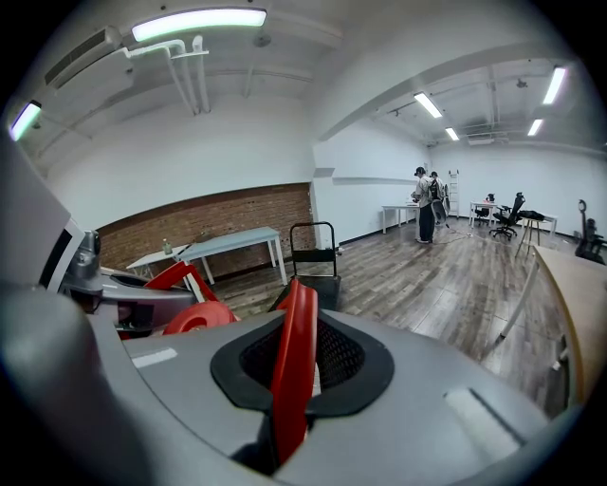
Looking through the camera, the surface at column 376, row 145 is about 9.9 feet away.
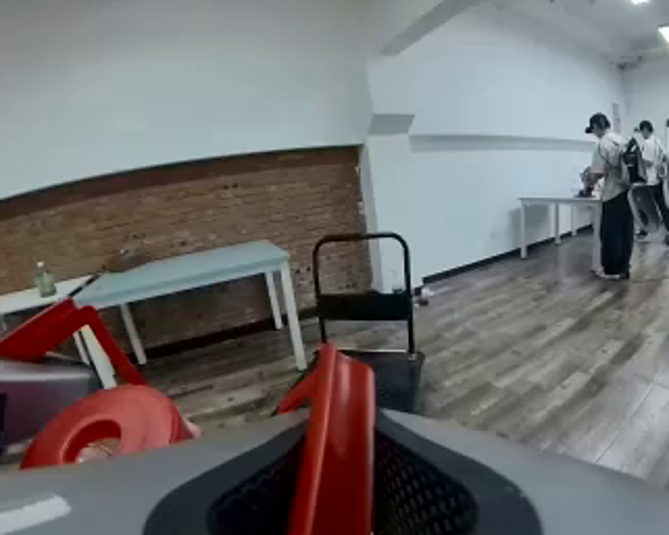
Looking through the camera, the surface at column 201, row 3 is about 5.9 feet away.
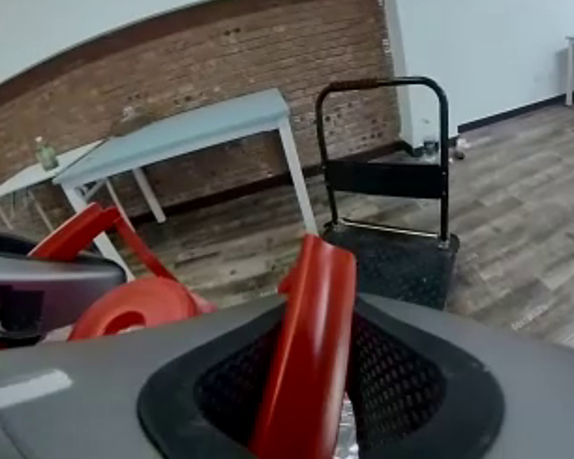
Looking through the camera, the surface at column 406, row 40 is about 4.8 feet away.
